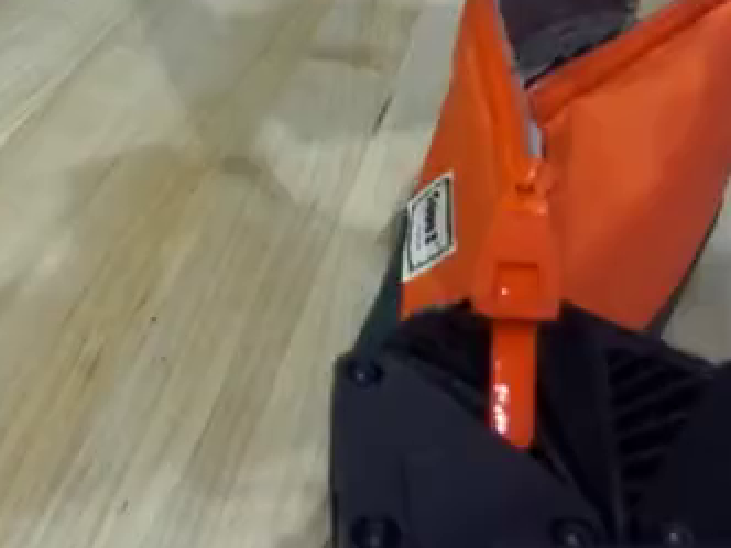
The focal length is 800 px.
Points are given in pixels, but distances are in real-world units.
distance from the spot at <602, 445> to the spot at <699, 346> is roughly 15.6 centimetres
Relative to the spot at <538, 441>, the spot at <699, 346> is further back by 12.5 centimetres.
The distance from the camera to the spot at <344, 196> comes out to 31.6 centimetres.
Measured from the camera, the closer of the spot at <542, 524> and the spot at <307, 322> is the spot at <542, 524>.
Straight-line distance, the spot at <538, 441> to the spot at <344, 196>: 17.2 centimetres.
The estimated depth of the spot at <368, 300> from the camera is 28.0 centimetres.
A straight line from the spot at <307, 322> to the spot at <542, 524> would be 14.9 centimetres long.
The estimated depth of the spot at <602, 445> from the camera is 14.8 centimetres.
